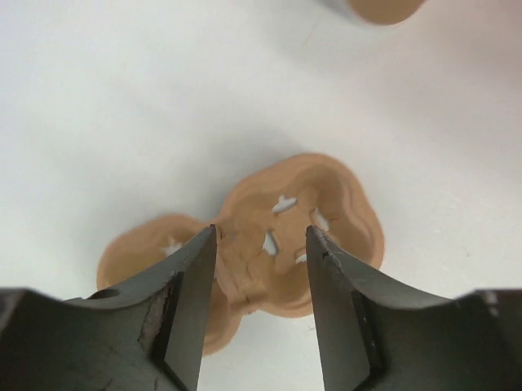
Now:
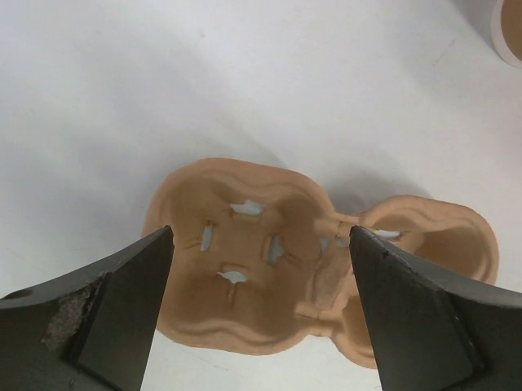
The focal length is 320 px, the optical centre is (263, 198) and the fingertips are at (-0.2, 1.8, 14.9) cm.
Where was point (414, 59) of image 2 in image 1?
[284, 46]
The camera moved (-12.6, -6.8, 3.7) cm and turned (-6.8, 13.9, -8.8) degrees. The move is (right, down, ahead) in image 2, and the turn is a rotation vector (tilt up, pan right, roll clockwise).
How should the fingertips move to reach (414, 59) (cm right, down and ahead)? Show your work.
In image 1: (284, 46)
Lens distortion: small
Without the rotation = (284, 46) rotated by (6.8, -13.9, 8.8) degrees = (233, -5)
Disparity in x = 233 − 414 = -181 px
Pixels from centre = 233 − 263 = -30 px
Depth = (focal length × move right − pixels from centre × move ahead) ÷ disparity = (320 × (-12.6) − (-30) × 3.7) ÷ (-181) = (-4032 − (-111)) ÷ (-181) = -3921 ÷ (-181) = 21.7 cm
Right of the camera ≈ 10.4 cm
Down from the camera ≈ -9.5 cm
From the fingertips = (right, down, depth) − fingertips = (10.4, -9.5, 21.7) − (-0.2, 1.8, 14.9) = (10.6, -11.3, 6.8) cm
Would closing now pinch that exact spot? no
